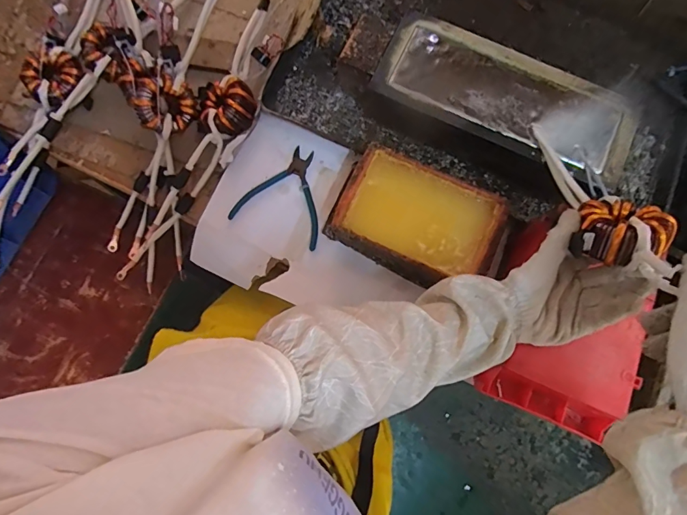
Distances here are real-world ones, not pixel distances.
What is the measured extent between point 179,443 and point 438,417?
1195 millimetres

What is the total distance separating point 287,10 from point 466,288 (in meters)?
0.51

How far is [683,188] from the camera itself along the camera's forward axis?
639 mm

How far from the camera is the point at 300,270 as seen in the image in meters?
0.58

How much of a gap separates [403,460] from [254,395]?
3.746 feet

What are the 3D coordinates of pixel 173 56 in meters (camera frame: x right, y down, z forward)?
(-0.229, -0.270, 0.565)

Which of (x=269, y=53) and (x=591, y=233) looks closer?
(x=591, y=233)

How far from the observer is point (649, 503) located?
0.25 metres

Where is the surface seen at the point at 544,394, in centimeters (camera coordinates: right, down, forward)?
(22.8, 15.5, 47.7)

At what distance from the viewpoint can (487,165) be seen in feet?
2.02

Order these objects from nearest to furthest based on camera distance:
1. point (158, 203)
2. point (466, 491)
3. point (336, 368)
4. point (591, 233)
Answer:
point (336, 368) → point (591, 233) → point (158, 203) → point (466, 491)

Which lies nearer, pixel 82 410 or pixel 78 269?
pixel 82 410

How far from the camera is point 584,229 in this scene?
1.324ft

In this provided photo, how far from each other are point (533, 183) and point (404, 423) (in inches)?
35.46

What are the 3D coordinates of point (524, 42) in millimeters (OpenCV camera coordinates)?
(287, -342, 669)

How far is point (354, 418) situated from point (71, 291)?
22.09 inches

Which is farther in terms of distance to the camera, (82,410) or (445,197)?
(445,197)

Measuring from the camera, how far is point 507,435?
127.8 cm

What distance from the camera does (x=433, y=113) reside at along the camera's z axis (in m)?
0.55

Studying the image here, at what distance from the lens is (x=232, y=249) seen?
23.20 inches

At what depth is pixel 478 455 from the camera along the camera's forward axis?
125.9cm

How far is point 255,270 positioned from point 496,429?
1043 mm

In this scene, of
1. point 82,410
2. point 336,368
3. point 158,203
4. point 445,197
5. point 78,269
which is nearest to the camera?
point 82,410
